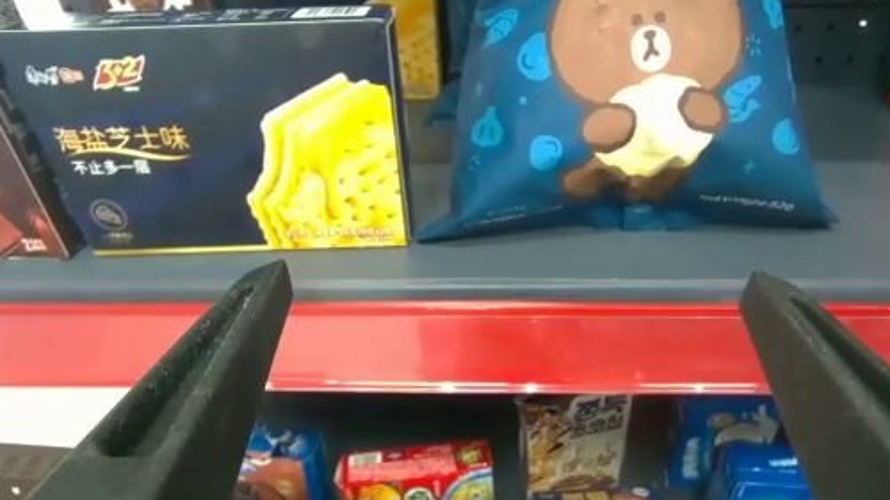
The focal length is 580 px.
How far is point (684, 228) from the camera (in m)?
0.30
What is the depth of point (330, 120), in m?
0.26
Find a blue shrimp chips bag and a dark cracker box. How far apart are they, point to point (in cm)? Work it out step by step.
Blue shrimp chips bag: pixel (639, 109), depth ≈ 25.8 cm
Dark cracker box: pixel (203, 137), depth ≈ 26.8 cm
Offset across the image ≈ 20.0 cm
Depth offset = 26.8 - 25.8 = 1.0 cm
Straight-line distance = sqrt(offset across the image^2 + depth offset^2) = sqrt(20.0^2 + 1.0^2) = 20.0 cm
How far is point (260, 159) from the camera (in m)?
0.27
